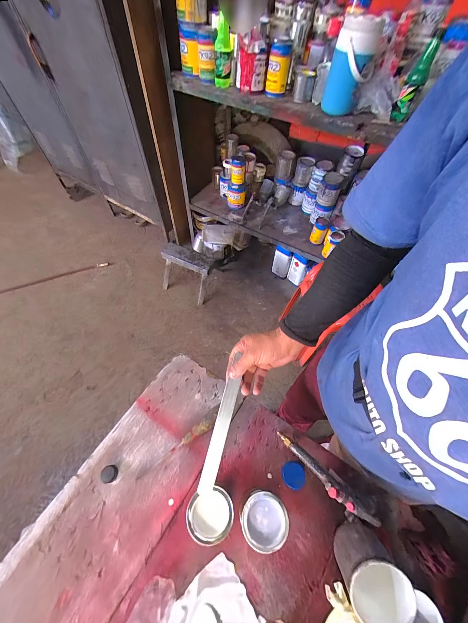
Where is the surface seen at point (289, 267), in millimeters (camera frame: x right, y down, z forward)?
(342, -267, 1481)

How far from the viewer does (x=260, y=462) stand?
0.495 metres

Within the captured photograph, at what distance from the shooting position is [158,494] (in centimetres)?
45.8

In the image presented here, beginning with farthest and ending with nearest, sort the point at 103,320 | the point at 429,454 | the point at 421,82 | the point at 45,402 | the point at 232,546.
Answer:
the point at 103,320 → the point at 45,402 → the point at 421,82 → the point at 232,546 → the point at 429,454

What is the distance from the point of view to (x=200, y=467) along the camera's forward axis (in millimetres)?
479

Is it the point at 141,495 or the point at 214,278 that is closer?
the point at 141,495

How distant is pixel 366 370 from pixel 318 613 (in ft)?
1.384

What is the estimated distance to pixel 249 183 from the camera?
143.3cm

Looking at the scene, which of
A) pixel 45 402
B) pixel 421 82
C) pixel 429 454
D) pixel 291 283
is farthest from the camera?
pixel 291 283

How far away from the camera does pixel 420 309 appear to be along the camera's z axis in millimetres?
203

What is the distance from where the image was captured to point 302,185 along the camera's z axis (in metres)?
1.426

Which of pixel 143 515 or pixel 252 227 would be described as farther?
pixel 252 227

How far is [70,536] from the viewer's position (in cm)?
43.0

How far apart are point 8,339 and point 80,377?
540 millimetres

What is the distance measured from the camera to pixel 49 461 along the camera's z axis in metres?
1.033

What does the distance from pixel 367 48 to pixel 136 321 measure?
1466mm

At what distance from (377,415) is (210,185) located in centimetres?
166.5

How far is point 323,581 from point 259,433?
0.240m

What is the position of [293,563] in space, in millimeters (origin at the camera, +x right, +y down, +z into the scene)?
(102, 432, 416)

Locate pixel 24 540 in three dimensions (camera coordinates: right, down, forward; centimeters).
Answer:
(-37.4, 40.9, 43.3)

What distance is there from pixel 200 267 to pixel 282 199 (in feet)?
2.170

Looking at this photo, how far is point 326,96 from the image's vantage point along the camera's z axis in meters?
0.813

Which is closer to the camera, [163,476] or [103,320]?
[163,476]
